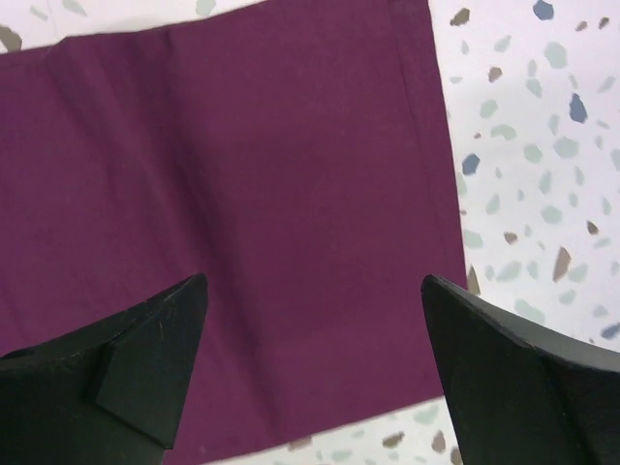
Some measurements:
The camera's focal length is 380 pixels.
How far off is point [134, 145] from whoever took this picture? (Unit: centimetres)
24.5 centimetres
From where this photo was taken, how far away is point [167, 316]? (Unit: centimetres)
10.8 centimetres
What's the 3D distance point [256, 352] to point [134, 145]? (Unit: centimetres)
16.6 centimetres
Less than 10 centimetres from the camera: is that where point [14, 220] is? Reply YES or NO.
NO
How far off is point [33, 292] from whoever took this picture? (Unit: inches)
9.8 inches
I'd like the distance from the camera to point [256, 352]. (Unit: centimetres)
28.1 centimetres
